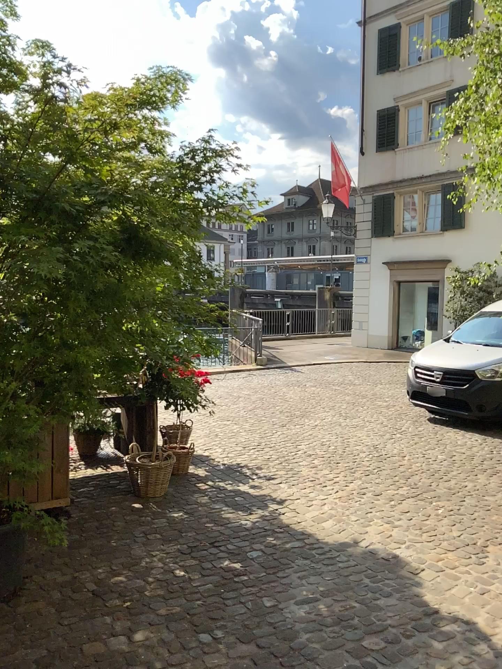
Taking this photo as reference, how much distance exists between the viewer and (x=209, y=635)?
259 cm

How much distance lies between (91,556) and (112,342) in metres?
1.35

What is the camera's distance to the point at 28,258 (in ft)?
7.84

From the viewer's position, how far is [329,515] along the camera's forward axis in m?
4.14

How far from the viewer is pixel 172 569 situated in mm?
3254

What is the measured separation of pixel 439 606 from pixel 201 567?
134 cm

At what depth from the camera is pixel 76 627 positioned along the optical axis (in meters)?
2.64

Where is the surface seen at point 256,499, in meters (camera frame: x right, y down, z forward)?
(0.03, 1.35, 4.50)

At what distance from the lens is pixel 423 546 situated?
359 centimetres

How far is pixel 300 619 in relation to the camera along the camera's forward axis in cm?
273

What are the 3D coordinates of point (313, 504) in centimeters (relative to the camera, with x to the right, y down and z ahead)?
(49, 136, 438)

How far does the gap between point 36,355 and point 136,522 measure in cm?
167

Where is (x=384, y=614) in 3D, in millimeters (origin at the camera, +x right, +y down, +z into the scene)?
(664, 1414, 2785)

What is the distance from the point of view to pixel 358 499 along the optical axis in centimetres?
446

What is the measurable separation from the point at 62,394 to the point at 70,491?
1.90 m

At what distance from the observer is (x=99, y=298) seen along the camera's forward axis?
299cm
